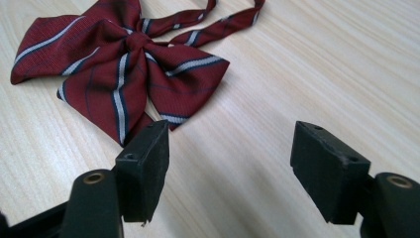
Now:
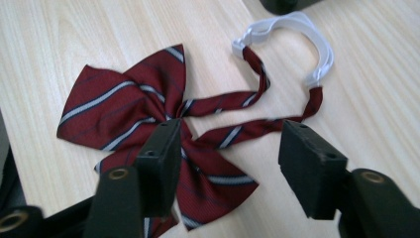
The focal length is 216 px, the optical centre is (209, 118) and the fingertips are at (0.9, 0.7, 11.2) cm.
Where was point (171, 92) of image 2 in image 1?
[129, 10]
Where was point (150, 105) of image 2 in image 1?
[108, 26]
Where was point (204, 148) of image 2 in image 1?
[169, 44]
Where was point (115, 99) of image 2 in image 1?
[70, 32]
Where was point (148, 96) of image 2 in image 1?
[105, 21]
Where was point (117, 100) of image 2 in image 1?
[72, 32]
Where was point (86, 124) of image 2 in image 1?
[41, 57]
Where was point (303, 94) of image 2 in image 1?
[248, 3]
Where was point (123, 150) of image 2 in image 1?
[85, 70]
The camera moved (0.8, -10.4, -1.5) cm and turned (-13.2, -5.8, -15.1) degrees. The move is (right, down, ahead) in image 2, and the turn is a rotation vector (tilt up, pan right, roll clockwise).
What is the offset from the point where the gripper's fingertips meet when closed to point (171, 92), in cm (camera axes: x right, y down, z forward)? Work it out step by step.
Match in image 1: (129, 10)
Lens distortion: small
With the camera's turn undone = (129, 10) rotated by (13.2, 5.8, 15.1) degrees = (183, -75)
Disparity in y = -75 - 92 = -167 px
Pixels from centre = -75 - 118 = -193 px
Depth = (focal length * move down - pixels from centre * move ahead) / disparity = (216 * (-10.4) - (-193) * (-1.5)) / (-167) = (-2246.4 - 289.5) / (-167) = -2535.9 / (-167) = 15.2 cm
Right of the camera = (x - centre x) * depth / focal length = (171 - 209) * 15.2 / 216 = -2.7 cm
Down from the camera = (y - centre y) * depth / focal length = (92 - 118) * 15.2 / 216 = -1.8 cm
Offset = (right, down, depth) - fingertips = (-2.7, -1.8, 15.2) - (0.9, 0.7, 11.2) = (-3.6, -2.5, 4.0) cm
Is that point where the fingertips would close? no
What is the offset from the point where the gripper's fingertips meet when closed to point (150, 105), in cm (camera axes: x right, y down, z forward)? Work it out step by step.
Match in image 1: (108, 26)
Lens distortion: small
With the camera's turn undone = (108, 26) rotated by (13.2, 5.8, 15.1) degrees = (157, -59)
Disparity in y = -59 - 105 = -164 px
Pixels from centre = -59 - 118 = -177 px
Depth = (focal length * move down - pixels from centre * move ahead) / disparity = (216 * (-10.4) - (-177) * (-1.5)) / (-164) = (-2246.4 - 265.5) / (-164) = -2511.9 / (-164) = 15.3 cm
Right of the camera = (x - centre x) * depth / focal length = (150 - 209) * 15.3 / 216 = -4.2 cm
Down from the camera = (y - centre y) * depth / focal length = (105 - 118) * 15.3 / 216 = -0.9 cm
Offset = (right, down, depth) - fingertips = (-4.2, -0.9, 15.3) - (0.9, 0.7, 11.2) = (-5.1, -1.6, 4.1) cm
Is that point where the fingertips would close? no
